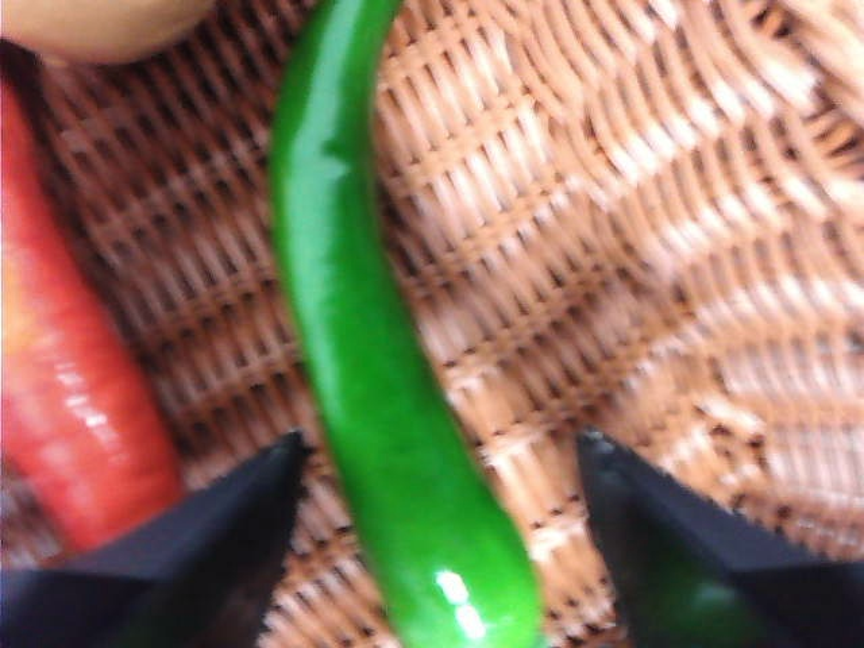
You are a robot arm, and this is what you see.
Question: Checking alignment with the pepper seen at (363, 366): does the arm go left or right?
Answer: left

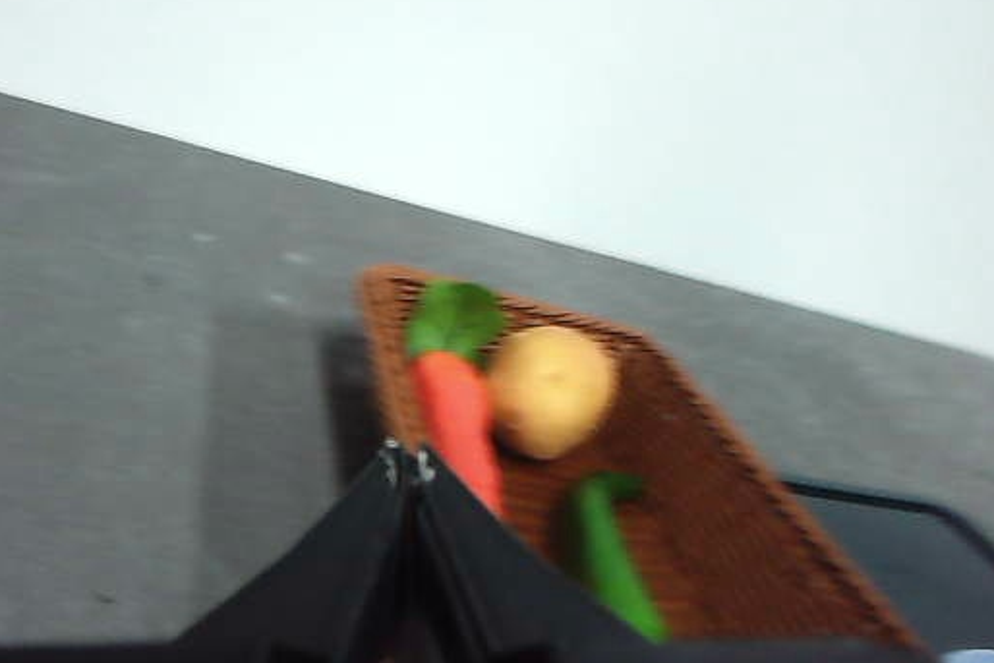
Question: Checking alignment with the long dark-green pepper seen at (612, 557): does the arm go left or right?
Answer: right

